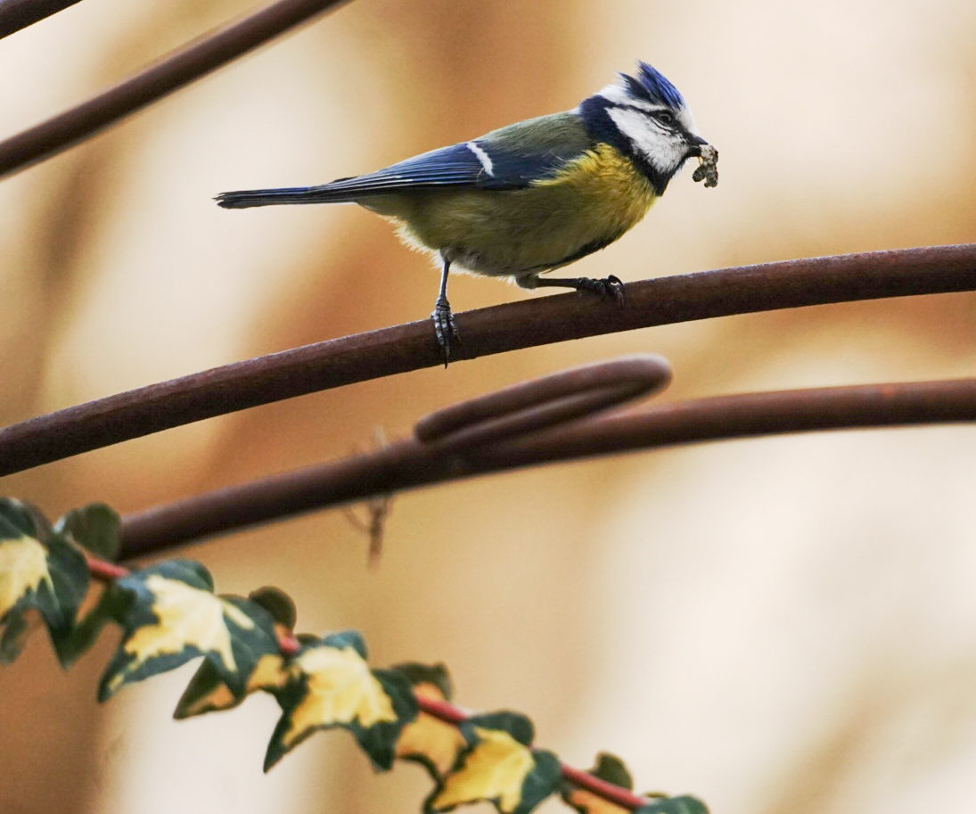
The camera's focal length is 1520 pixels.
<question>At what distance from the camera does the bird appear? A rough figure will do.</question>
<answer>0.35 m</answer>
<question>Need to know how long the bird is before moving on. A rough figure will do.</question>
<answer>0.11 m</answer>
